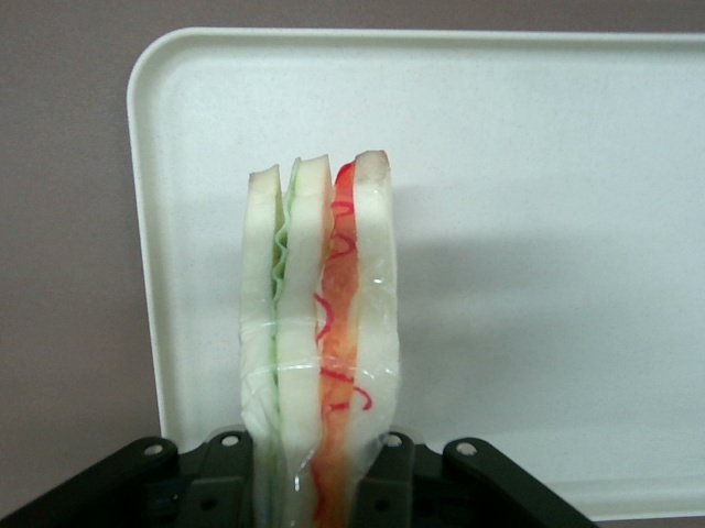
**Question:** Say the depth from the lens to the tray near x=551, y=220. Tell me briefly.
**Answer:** It's roughly 9 inches from the lens.

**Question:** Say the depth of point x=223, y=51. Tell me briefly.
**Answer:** It's roughly 8 inches from the lens.

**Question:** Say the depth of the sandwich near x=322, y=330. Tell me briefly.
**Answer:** It's roughly 5 inches from the lens.

